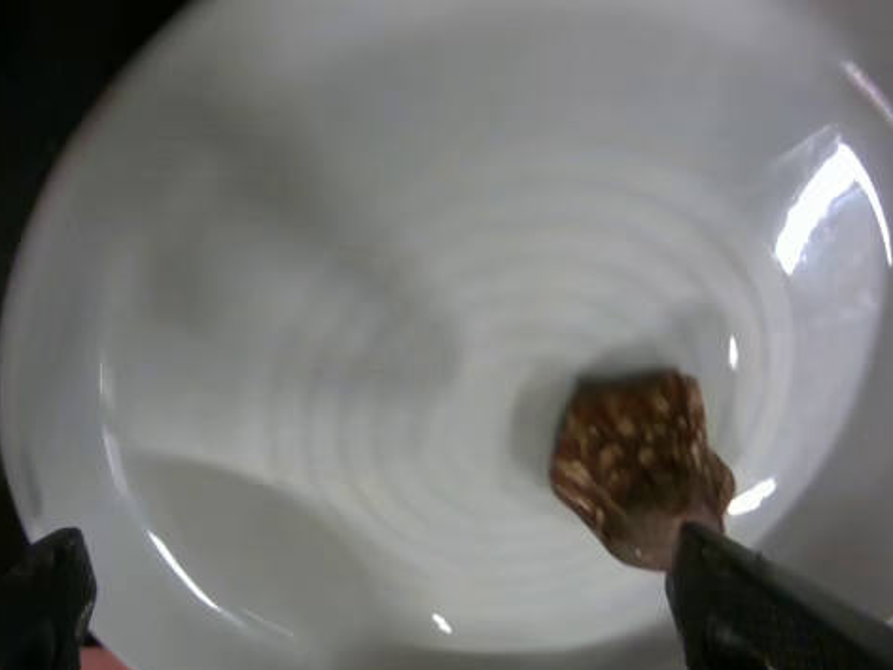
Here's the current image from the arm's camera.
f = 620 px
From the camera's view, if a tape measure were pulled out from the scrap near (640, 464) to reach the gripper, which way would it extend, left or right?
left
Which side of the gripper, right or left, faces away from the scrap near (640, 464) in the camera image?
left
